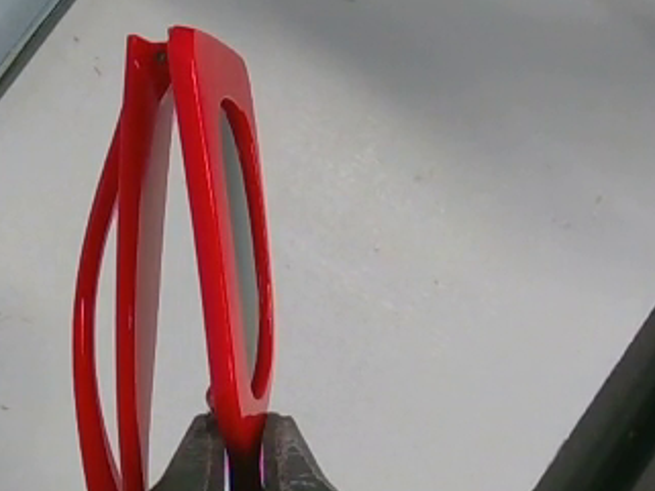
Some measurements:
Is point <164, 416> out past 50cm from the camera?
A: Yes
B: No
B
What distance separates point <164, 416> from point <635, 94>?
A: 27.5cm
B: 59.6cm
A
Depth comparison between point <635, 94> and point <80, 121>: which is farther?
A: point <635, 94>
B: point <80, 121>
A
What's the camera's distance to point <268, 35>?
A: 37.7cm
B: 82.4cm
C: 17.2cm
A
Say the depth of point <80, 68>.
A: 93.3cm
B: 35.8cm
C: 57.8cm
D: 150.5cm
B
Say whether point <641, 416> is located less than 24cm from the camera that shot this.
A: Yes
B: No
B
